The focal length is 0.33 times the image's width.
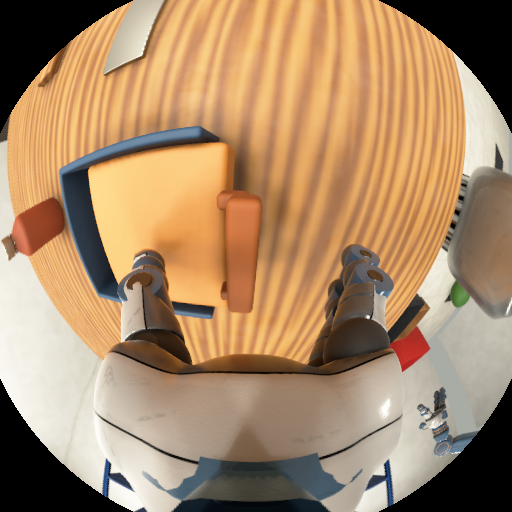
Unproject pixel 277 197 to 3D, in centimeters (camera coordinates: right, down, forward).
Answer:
(2.0, -5.3, 14.9)

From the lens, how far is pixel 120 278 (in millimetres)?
140

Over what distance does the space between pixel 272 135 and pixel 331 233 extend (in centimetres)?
11.3

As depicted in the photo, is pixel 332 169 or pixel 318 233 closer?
pixel 332 169

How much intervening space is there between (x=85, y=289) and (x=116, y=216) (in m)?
0.281

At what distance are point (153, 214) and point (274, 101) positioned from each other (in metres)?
0.135

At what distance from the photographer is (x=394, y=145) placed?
0.111m

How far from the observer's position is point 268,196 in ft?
0.487

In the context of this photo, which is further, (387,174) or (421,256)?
(421,256)

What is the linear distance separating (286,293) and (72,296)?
19.81 inches

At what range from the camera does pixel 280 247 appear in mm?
176

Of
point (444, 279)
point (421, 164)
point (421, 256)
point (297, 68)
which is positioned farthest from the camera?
point (444, 279)

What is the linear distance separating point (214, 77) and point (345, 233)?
20.3 cm

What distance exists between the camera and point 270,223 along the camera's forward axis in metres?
0.162

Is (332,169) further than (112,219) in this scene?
Yes

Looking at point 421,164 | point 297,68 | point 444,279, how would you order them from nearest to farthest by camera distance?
1. point 297,68
2. point 421,164
3. point 444,279

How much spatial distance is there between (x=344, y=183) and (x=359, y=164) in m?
0.027

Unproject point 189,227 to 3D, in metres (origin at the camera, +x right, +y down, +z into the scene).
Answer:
(-0.047, -0.020, 0.114)

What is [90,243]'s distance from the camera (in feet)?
0.430

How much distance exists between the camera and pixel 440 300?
5.101ft

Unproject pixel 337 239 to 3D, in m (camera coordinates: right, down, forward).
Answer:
(0.088, -0.018, 0.171)

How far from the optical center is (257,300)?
0.710 ft

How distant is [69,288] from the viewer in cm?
22.7
